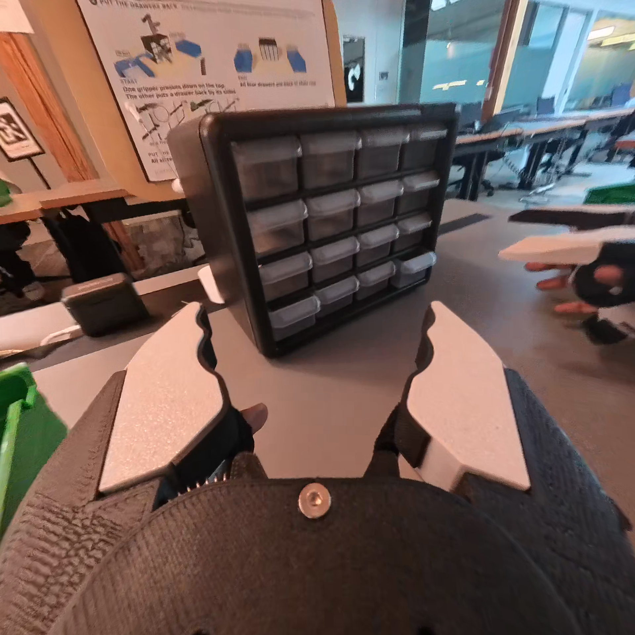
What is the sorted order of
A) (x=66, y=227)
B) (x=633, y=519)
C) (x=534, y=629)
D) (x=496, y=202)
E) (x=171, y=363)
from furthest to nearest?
(x=496, y=202) > (x=66, y=227) > (x=633, y=519) > (x=171, y=363) > (x=534, y=629)

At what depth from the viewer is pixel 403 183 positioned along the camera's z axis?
0.286 meters

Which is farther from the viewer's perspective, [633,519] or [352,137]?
[352,137]

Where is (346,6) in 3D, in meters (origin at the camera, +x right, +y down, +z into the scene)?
(0.411, -4.471, 3.829)

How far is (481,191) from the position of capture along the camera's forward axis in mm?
3580

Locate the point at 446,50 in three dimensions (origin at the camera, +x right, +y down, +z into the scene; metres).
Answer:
(2.068, -4.282, 4.266)

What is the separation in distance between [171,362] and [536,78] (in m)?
7.527

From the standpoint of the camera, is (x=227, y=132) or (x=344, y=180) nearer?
(x=227, y=132)

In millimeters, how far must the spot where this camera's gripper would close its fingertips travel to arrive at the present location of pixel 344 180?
160

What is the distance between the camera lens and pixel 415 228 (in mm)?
316

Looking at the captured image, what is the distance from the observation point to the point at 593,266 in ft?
0.618

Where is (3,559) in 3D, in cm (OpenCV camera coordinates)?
(-5.4, 4.2, 4.6)

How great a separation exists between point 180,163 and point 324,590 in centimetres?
31.9

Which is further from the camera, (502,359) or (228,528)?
(502,359)

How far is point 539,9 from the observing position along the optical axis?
441.0 centimetres

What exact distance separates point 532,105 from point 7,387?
22.756ft

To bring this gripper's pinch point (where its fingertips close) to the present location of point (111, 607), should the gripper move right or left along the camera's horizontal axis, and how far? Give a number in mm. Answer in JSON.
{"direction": "left", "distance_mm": 29}

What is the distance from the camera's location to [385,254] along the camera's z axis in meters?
0.326

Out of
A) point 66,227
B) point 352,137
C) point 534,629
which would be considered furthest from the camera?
point 66,227

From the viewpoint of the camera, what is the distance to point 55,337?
0.343 meters

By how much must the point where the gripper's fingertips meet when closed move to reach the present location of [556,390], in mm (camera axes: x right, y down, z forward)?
(209, 74, 89)

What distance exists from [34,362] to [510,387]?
1.534 ft

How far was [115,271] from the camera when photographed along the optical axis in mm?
1732

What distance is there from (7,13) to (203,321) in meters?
2.694

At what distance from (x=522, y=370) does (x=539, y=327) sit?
84 mm

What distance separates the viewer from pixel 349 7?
3.849m

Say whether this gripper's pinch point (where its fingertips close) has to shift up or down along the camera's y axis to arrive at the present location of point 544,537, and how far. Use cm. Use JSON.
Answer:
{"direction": "down", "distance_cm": 4.9}
